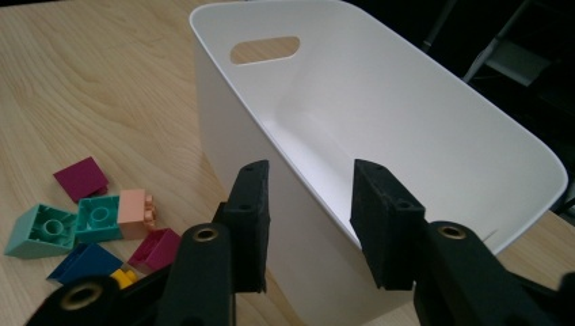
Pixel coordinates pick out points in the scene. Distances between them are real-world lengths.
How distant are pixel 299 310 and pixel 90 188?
0.207m

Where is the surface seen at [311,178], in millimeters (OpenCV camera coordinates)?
(28, 16, 329)

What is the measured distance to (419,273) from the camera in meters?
0.072

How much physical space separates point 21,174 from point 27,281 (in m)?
0.107

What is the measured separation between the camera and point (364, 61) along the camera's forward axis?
1.001 feet

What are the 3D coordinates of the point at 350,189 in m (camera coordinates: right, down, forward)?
(0.072, 0.029, 0.330)

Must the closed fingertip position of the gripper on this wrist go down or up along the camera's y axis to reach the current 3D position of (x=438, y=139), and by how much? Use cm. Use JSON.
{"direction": "up", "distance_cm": 3.0}

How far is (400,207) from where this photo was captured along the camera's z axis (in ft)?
0.240

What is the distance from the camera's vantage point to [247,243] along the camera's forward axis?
7.3 cm

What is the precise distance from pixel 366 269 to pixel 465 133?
19.0 centimetres

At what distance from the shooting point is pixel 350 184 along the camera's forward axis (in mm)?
335

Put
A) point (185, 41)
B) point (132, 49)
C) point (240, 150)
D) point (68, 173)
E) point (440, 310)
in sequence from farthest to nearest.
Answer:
point (185, 41) → point (132, 49) → point (68, 173) → point (240, 150) → point (440, 310)

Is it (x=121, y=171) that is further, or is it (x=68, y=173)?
(x=121, y=171)

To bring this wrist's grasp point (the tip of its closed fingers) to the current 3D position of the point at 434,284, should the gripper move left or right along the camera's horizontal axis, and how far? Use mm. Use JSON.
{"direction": "right", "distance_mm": 24}

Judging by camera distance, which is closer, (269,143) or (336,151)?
(269,143)

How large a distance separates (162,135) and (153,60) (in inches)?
5.84

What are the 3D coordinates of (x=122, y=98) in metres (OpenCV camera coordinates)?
(-0.198, -0.079, 0.355)

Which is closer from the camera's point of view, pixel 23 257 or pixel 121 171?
pixel 23 257

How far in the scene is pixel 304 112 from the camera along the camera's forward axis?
0.379m

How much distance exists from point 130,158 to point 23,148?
98mm

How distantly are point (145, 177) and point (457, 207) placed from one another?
0.297 m

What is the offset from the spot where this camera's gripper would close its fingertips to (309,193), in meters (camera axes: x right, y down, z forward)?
(0.002, 0.006, 0.028)

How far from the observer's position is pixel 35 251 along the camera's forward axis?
0.726 ft

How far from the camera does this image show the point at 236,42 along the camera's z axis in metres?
0.272

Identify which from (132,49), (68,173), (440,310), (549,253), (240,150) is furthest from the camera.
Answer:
(132,49)

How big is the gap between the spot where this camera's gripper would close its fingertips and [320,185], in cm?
21.6

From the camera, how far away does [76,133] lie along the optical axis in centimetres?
31.0
